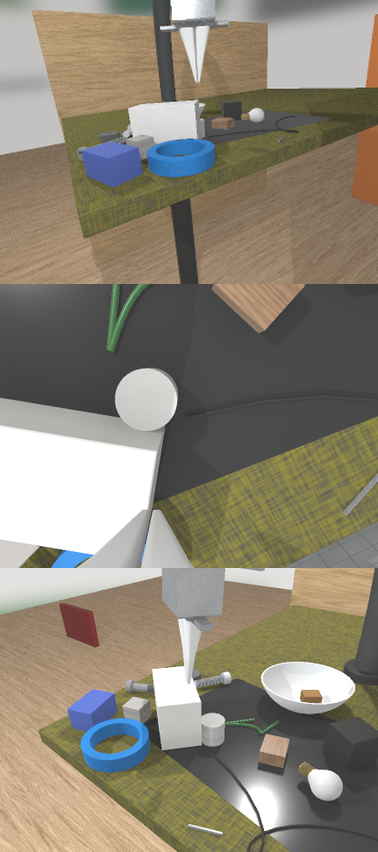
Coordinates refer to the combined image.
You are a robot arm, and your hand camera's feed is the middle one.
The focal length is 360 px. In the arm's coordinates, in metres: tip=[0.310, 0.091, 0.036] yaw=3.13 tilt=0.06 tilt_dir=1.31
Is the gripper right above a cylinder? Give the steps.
Cylinder: pixel (146, 399)
Where the gripper would land: (165, 449)
Offset right in the image ~ -0.010 m
Offset up in the image ~ 0.041 m
Image right, in the arm's axes = (cos(yaw), sin(yaw)) = (cos(3.13), sin(3.13)) = (-1.000, 0.012)
Image up, in the arm's axes = (-sin(yaw), cos(yaw)) = (-0.012, -1.000)
Move = offset right * image right + offset up * image up = -0.010 * (-1.000, 0.012) + 0.041 * (-0.012, -1.000) = (0.010, -0.041) m
Goal = tip + move = (0.310, 0.091) + (0.010, -0.041) = (0.320, 0.050) m
Distance to move = sqrt(0.010**2 + (-0.041)**2) = 0.042 m
Lined up (within 0.02 m)? 0.042 >= 0.02, so no
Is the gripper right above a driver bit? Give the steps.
Driver bit: pixel (364, 492)
Where the gripper would land: (165, 449)
Offset right in the image ~ 0.147 m
Offset up in the image ~ -0.027 m
Image right, in the arm's axes = (cos(yaw), sin(yaw)) = (cos(3.13), sin(3.13)) = (-1.000, 0.012)
Image up, in the arm's axes = (-sin(yaw), cos(yaw)) = (-0.012, -1.000)
Move = offset right * image right + offset up * image up = 0.147 * (-1.000, 0.012) + (-0.027) * (-0.012, -1.000) = (-0.147, 0.029) m
Goal = tip + move = (0.310, 0.091) + (-0.147, 0.029) = (0.163, 0.120) m
Distance to move = sqrt((-0.147)**2 + 0.029**2) = 0.150 m
Lined up (within 0.02 m)? 0.150 >= 0.02, so no
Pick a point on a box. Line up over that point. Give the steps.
Box: pixel (34, 473)
Where the gripper would land: (165, 449)
Offset right in the image ~ -0.064 m
Offset up in the image ~ 0.006 m, after correcting for the viewing angle (in raw pixels, the point is below the landing spot)
Image right, in the arm's axes = (cos(yaw), sin(yaw)) = (cos(3.13), sin(3.13)) = (-1.000, 0.012)
Image up, in the arm's axes = (-sin(yaw), cos(yaw)) = (-0.012, -1.000)
Move = offset right * image right + offset up * image up = -0.064 * (-1.000, 0.012) + 0.006 * (-0.012, -1.000) = (0.064, -0.007) m
Goal = tip + move = (0.310, 0.091) + (0.064, -0.007) = (0.374, 0.084) m
Distance to move = sqrt(0.064**2 + (-0.007)**2) = 0.064 m
Lined up to begin with (within 0.02 m)? 0.064 >= 0.02, so no
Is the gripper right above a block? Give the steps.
Block: pixel (257, 301)
Where the gripper would land: (165, 449)
Offset right in the image ~ 0.058 m
Offset up in the image ~ 0.102 m
Image right, in the arm's axes = (cos(yaw), sin(yaw)) = (cos(3.13), sin(3.13)) = (-1.000, 0.012)
Image up, in the arm's axes = (-sin(yaw), cos(yaw)) = (-0.012, -1.000)
Move = offset right * image right + offset up * image up = 0.058 * (-1.000, 0.012) + 0.102 * (-0.012, -1.000) = (-0.059, -0.101) m
Goal = tip + move = (0.310, 0.091) + (-0.059, -0.101) = (0.251, -0.010) m
Distance to move = sqrt((-0.059)**2 + (-0.101)**2) = 0.117 m
Lined up (within 0.02 m)? 0.117 >= 0.02, so no
